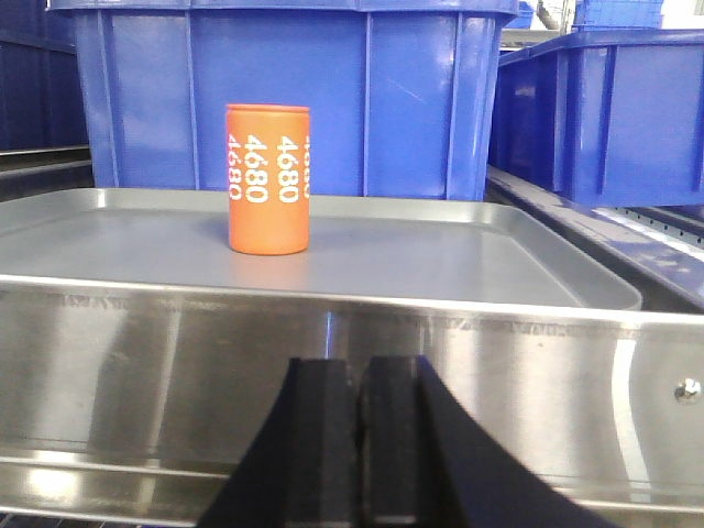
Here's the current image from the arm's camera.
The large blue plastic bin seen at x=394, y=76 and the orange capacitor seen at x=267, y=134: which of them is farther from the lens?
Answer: The large blue plastic bin sits farther back.
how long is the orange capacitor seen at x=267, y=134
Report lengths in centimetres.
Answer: Estimated 8.0 centimetres.
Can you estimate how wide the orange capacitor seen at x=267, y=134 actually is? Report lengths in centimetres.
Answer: Close to 4.5 centimetres.
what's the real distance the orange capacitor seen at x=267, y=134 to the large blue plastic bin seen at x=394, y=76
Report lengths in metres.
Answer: ~0.170 metres
